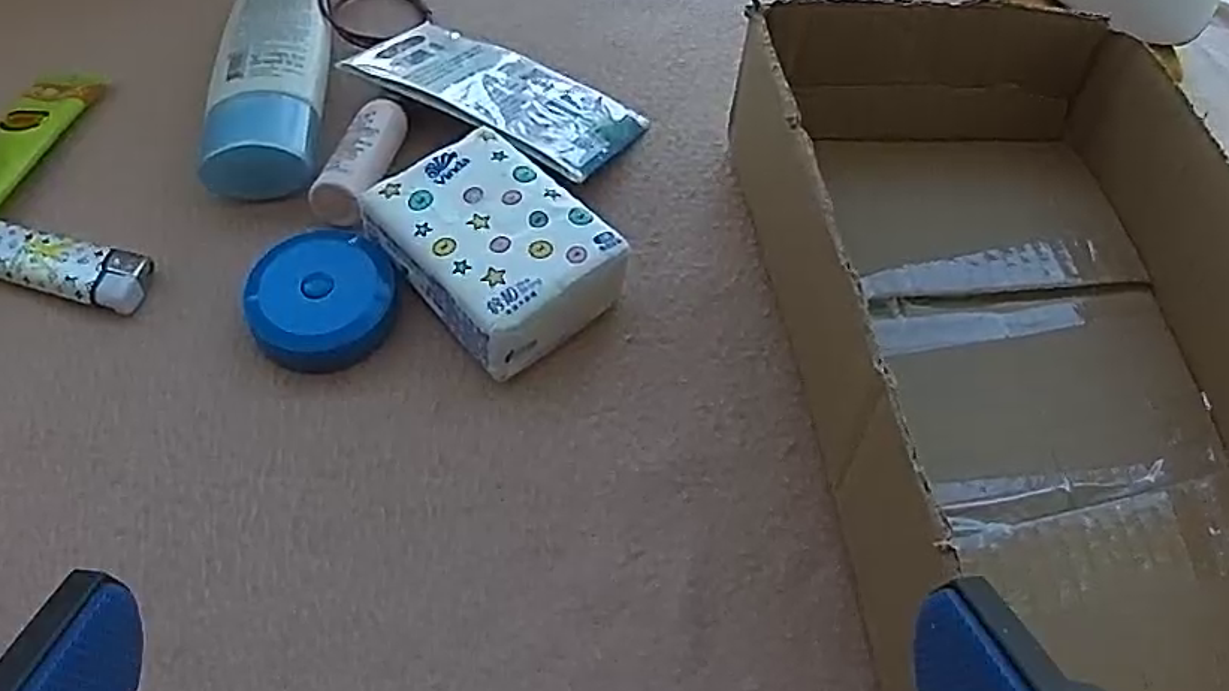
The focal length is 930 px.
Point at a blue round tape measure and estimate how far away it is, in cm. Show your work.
Pixel: (323, 298)
Edge pixels: (242, 301), (398, 301)
Size in pixels = 398 - 242 = 156 px
Actual size ~ 5.0 cm
Distance = focal length * actual size / size in pixels = 930 * 5.0 / 156 = 29.8 cm
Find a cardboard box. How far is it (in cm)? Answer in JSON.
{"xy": [1080, 380], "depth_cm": 27.4}
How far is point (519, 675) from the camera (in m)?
0.228
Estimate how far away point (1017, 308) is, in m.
0.291
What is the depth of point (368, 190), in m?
0.297
